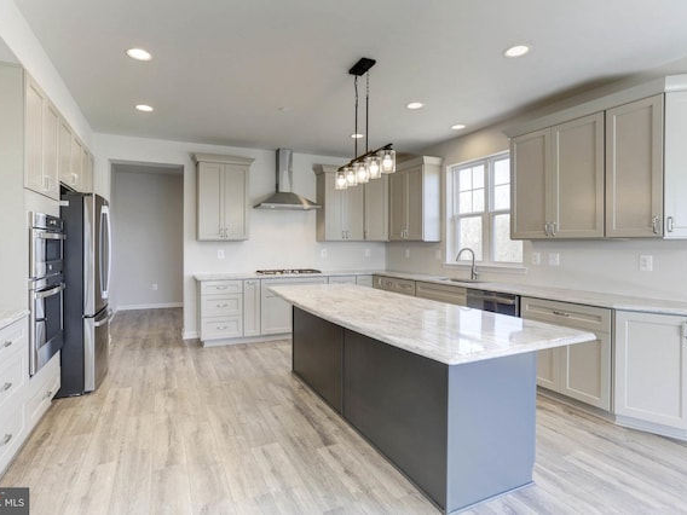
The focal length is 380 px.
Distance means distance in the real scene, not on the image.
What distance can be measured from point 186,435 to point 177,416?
337 millimetres

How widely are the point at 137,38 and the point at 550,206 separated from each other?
3.44 meters

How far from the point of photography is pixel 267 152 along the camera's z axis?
5455mm

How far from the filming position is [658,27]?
244cm

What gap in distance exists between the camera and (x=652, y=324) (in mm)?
2588

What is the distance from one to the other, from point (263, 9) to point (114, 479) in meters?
2.73

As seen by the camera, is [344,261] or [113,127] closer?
[113,127]

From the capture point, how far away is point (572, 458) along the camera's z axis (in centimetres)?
230

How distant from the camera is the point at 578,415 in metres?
2.91

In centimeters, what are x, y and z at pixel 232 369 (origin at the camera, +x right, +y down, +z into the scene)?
(-113, 114, 388)

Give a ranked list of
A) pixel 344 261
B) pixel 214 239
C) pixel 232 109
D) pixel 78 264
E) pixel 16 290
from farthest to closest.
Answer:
pixel 344 261, pixel 214 239, pixel 232 109, pixel 78 264, pixel 16 290

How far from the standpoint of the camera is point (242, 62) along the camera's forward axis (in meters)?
2.82

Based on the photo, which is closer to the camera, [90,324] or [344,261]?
[90,324]

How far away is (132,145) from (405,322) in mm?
4326

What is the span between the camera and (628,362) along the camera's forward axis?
2671 millimetres

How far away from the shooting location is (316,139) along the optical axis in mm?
4945

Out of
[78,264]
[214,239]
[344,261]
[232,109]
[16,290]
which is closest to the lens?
[16,290]

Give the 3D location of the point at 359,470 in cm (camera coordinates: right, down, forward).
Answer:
(9, 119, 213)

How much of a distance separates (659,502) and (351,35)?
10.1ft

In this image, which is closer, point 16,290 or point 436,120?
point 16,290

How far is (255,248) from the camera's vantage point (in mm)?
5434

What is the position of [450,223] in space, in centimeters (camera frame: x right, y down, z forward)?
(140, -45, 505)

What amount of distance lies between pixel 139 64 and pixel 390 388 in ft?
9.55
